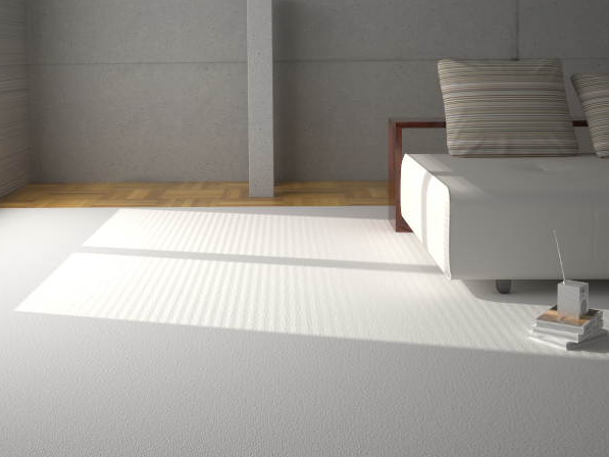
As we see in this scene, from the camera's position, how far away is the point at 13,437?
9.26ft

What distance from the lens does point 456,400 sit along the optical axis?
3.15 m

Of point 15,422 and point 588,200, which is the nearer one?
point 15,422

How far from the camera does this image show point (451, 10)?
8.01 metres

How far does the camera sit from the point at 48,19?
7938mm

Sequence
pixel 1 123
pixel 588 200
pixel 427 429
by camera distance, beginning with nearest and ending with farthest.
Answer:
1. pixel 427 429
2. pixel 588 200
3. pixel 1 123

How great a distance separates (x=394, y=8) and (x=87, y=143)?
3.06m

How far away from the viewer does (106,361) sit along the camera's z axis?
3.49 meters

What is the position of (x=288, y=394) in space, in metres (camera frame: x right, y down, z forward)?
(-0.06, 0.56, 3.19)

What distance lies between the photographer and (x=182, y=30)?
26.2 feet

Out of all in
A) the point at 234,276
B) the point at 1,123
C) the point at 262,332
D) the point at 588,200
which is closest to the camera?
the point at 262,332

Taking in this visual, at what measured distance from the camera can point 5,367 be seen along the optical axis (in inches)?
135

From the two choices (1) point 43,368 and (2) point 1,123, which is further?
(2) point 1,123

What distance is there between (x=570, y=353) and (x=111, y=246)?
115 inches

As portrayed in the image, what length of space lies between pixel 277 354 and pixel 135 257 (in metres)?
1.87

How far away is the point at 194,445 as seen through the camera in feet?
9.13

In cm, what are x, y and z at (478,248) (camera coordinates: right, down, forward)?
(82, 9, 433)

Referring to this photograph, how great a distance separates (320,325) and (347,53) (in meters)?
4.58

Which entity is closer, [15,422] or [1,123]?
[15,422]

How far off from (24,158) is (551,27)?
4879 mm

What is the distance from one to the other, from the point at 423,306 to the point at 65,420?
6.12 feet

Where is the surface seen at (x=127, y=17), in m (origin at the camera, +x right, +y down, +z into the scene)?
(-1.61, -1.90, 7.96)

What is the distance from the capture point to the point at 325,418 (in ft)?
9.79
